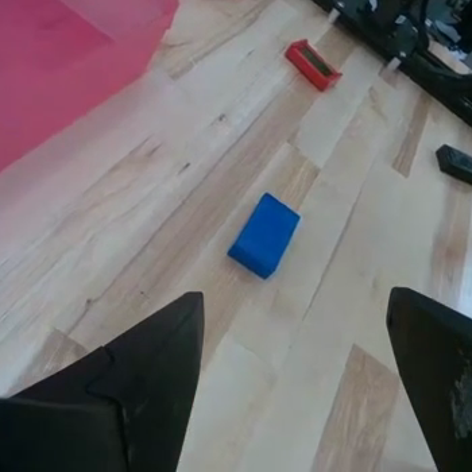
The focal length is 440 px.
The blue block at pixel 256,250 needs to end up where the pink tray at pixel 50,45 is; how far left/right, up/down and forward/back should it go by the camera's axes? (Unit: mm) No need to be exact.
left by 167, then up by 164, then forward by 31

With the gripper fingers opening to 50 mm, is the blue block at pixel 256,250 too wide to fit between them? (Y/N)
N

